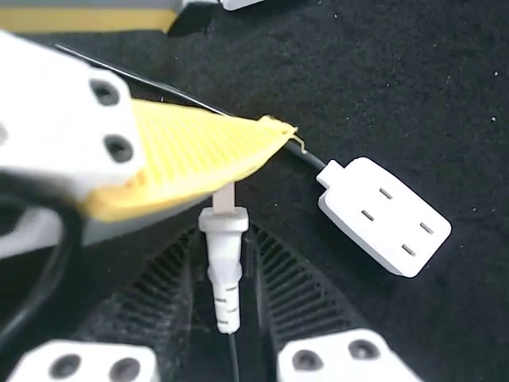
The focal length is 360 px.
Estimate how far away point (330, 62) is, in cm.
17.3
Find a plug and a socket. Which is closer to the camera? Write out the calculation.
Plug: at (226, 263), depth ≈ 11.8 cm
Socket: at (385, 215), depth ≈ 15.2 cm
Depths: 11.8 < 15.2
Answer: plug
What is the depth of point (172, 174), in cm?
7.1
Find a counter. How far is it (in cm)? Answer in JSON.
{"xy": [444, 95], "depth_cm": 17.6}
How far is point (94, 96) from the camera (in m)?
0.060
